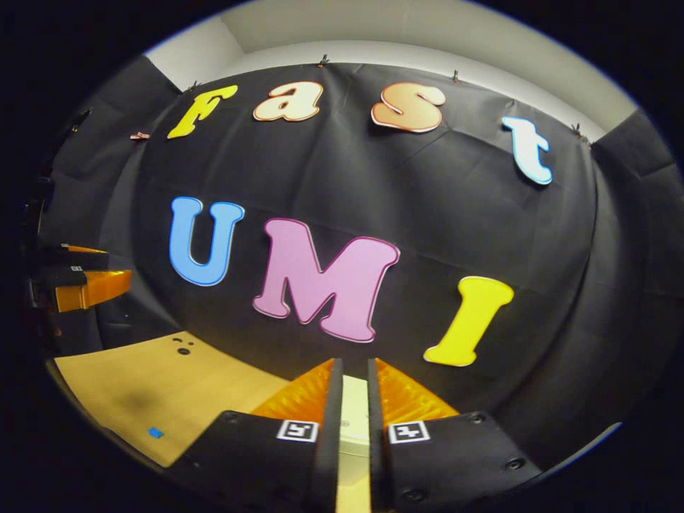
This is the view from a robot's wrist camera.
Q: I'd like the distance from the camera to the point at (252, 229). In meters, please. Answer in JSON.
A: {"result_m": 0.604}
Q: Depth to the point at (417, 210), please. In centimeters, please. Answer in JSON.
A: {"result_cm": 51.3}
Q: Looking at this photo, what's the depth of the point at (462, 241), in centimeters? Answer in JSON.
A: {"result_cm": 49.0}
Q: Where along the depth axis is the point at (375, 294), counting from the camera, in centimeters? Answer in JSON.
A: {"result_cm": 55.0}
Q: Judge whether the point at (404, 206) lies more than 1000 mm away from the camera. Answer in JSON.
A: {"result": false}
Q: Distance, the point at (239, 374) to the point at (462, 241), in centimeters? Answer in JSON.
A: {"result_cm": 86.2}
